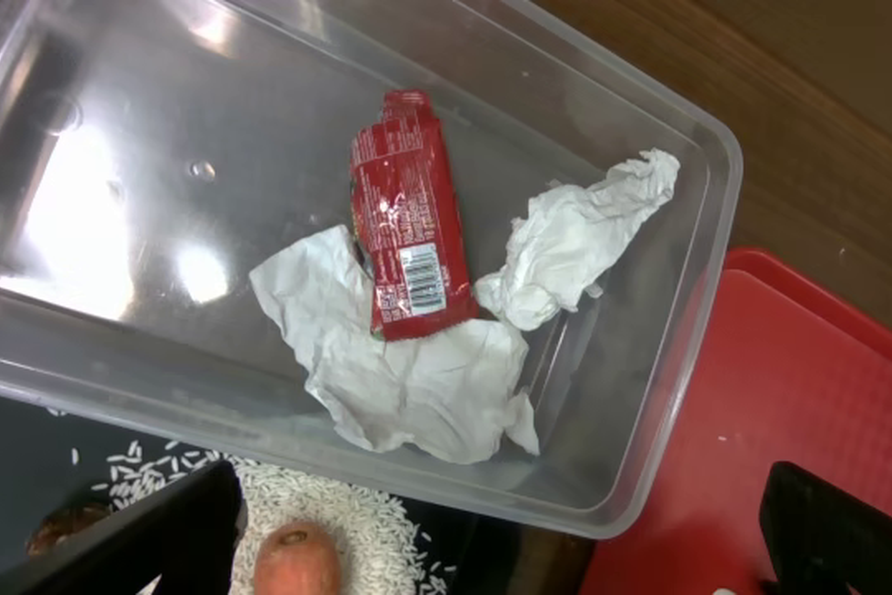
Along its longest axis, the red wrapper at column 410, row 215 measures 0.12 m.
The span of the red wrapper at column 410, row 215 from edge to edge is 0.05 m.
The depth of the napkin at column 423, row 380 is 0.26 m.
In the real scene, the red wrapper at column 410, row 215 and the napkin at column 423, row 380 are separated by 0.08 m, point to point.
In this image, the depth of the red wrapper at column 410, row 215 is roughly 0.25 m.
